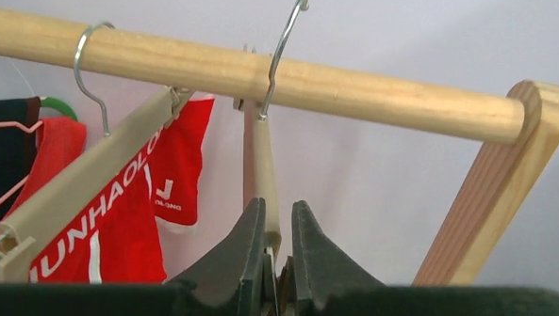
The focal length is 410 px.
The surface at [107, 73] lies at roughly 23.4 cm from the camera.
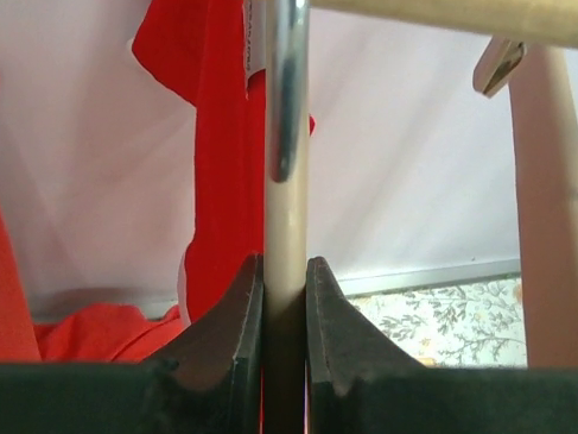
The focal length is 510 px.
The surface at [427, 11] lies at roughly 9.5 cm from the camera.
